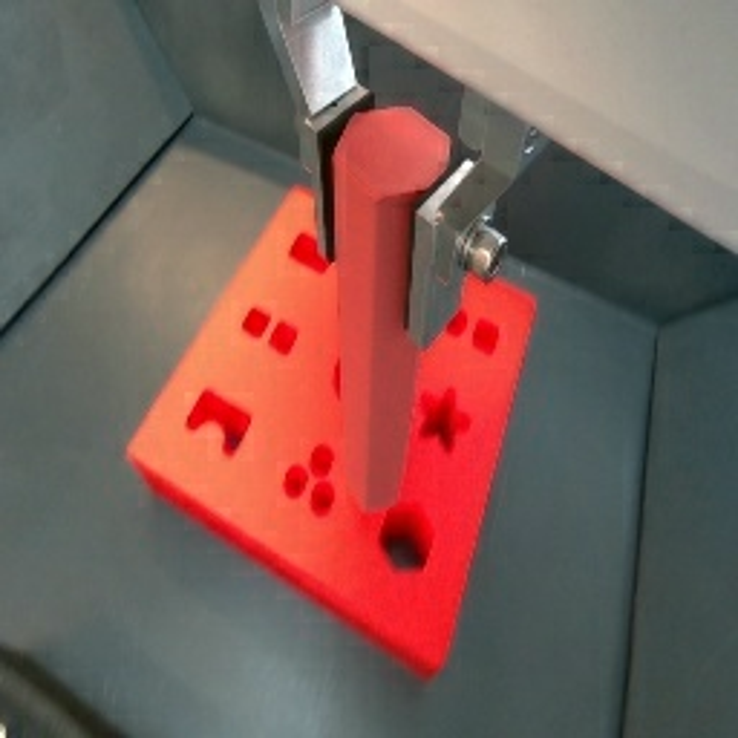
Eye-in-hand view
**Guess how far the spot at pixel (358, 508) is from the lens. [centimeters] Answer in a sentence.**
The z-distance from the camera to the spot at pixel (358, 508) is 28.9 centimeters.

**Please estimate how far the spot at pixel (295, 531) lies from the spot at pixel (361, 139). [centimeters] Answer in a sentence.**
The actual distance between the spot at pixel (295, 531) and the spot at pixel (361, 139) is close to 20.7 centimeters.

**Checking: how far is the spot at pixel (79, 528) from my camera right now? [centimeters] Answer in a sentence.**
From the viewpoint of this photo, the spot at pixel (79, 528) is 32.6 centimeters away.

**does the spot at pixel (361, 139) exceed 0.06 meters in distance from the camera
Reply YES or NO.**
YES

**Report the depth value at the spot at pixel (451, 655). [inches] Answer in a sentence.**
The spot at pixel (451, 655) has a depth from the camera of 11.8 inches.

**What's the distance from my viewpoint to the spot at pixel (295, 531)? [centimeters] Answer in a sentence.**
The estimated depth of the spot at pixel (295, 531) from the camera is 28.1 centimeters.

